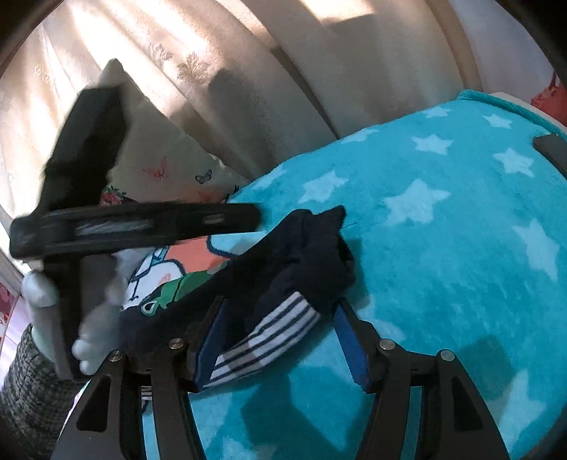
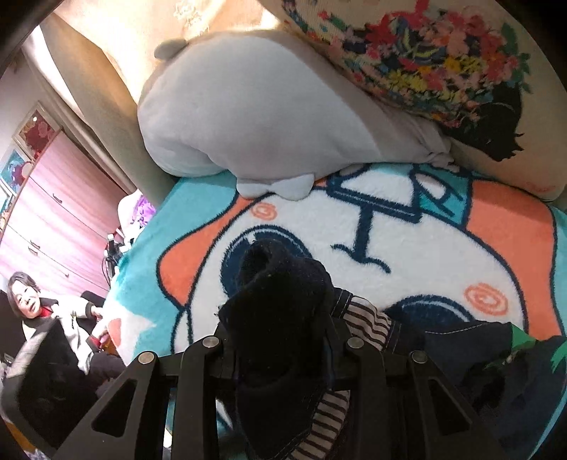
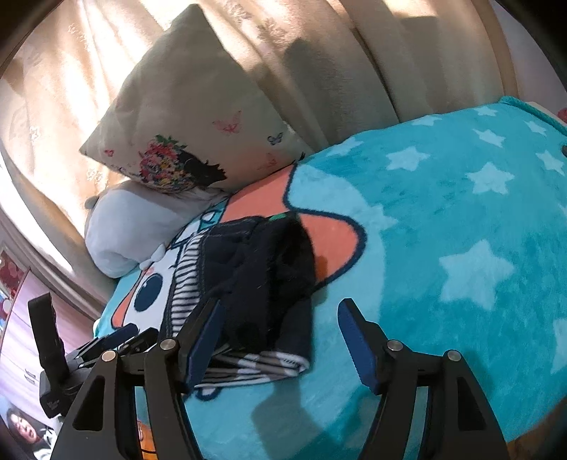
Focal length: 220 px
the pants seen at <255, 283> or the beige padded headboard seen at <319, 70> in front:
the pants
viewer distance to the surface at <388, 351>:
68 millimeters
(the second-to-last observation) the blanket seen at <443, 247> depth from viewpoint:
143 millimeters
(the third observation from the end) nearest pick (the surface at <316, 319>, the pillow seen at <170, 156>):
the surface at <316, 319>
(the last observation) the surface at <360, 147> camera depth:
274 millimeters
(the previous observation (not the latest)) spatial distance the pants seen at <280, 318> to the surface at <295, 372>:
25 millimeters
